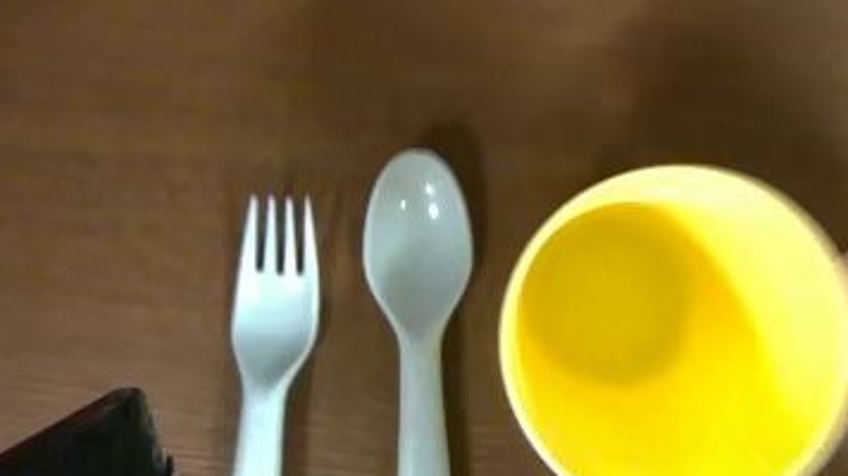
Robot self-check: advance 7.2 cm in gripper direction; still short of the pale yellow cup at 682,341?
yes
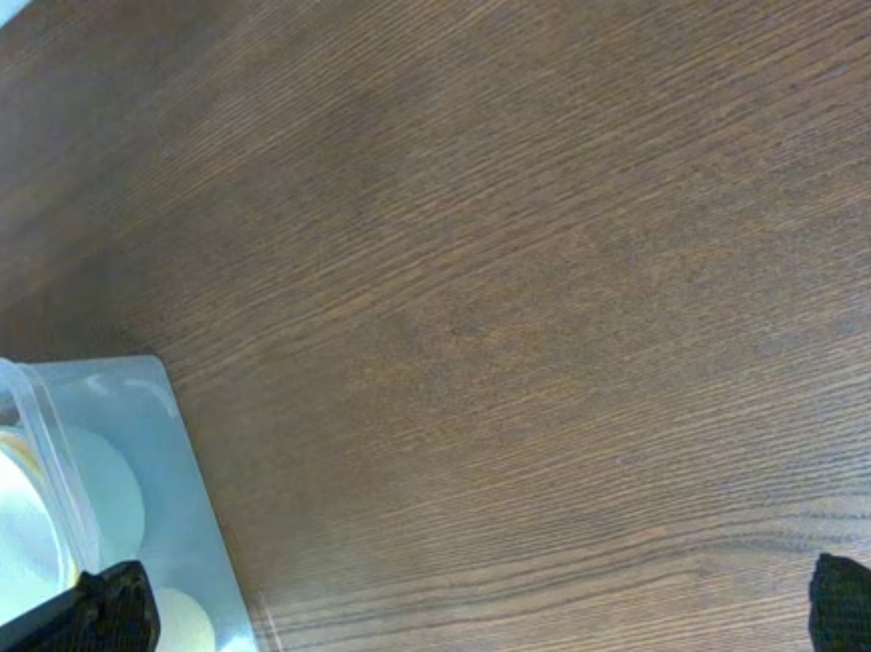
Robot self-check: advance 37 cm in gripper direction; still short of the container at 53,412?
no
